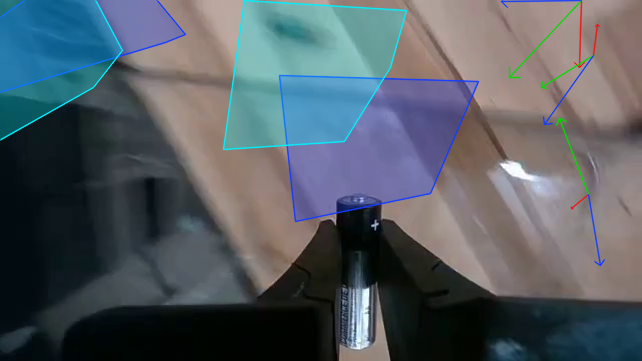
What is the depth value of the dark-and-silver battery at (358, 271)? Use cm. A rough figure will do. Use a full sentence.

Relative to the camera, the dark-and-silver battery at (358, 271) sits at a depth of 10 cm.

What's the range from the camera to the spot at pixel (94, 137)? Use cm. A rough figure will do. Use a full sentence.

The spot at pixel (94, 137) sits 30 cm from the camera.

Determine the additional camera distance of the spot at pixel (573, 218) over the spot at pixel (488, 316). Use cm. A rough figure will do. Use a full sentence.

From the camera, the spot at pixel (573, 218) is more distant than the spot at pixel (488, 316) by 15 cm.

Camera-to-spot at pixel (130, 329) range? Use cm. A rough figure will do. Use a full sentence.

The photo places the spot at pixel (130, 329) at a depth of 4 cm.

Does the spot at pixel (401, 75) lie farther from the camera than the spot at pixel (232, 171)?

No.

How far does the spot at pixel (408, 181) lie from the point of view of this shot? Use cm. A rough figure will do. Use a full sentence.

The estimated depth of the spot at pixel (408, 181) from the camera is 21 cm.

